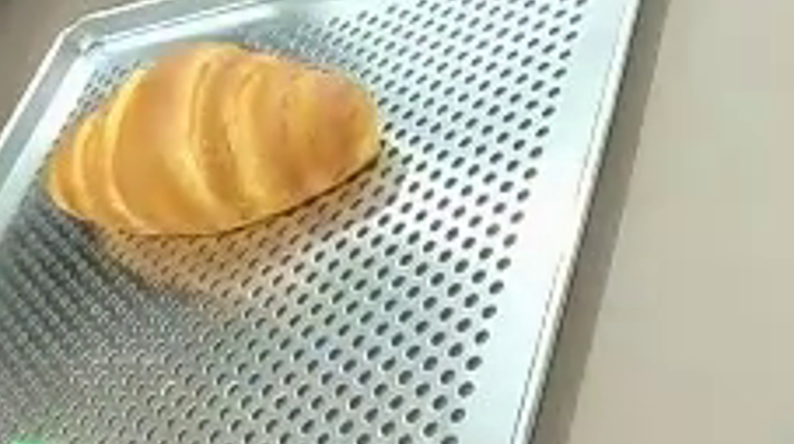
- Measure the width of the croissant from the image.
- around 2.5 in
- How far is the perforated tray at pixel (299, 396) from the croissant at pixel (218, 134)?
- around 3.6 in
